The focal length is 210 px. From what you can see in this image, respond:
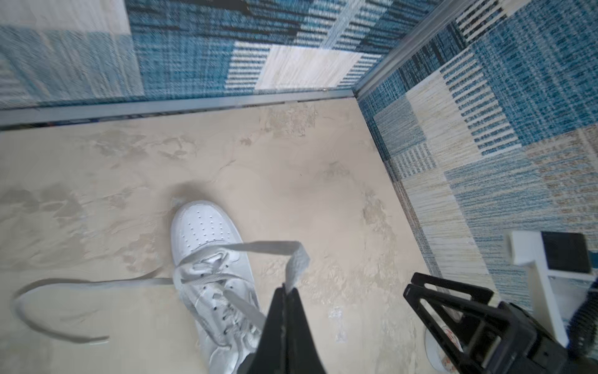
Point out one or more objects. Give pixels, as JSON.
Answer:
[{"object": "lace", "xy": [258, 248]}]

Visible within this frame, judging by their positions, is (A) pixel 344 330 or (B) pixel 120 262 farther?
(A) pixel 344 330

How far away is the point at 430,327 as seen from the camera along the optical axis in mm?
204

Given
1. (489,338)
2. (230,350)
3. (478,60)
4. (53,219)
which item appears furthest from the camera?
(478,60)

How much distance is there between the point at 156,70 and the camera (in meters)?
0.33

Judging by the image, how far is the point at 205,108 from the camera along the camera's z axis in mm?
410

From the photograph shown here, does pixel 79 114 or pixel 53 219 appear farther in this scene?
pixel 79 114

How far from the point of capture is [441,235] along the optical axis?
0.56 m

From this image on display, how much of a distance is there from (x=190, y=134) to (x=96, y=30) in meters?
0.16

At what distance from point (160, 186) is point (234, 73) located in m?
0.24

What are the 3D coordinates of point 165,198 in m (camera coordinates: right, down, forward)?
(-0.189, 0.026, 0.326)

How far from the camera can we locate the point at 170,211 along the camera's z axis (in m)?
0.32

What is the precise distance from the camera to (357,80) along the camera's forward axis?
0.61m

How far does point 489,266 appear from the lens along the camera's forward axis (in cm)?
48.6

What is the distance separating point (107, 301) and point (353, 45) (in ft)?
1.98

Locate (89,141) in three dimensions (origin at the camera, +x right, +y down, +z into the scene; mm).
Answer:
(-287, -53, 304)

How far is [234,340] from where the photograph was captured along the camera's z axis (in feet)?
0.72

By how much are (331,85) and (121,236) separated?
55.9 centimetres
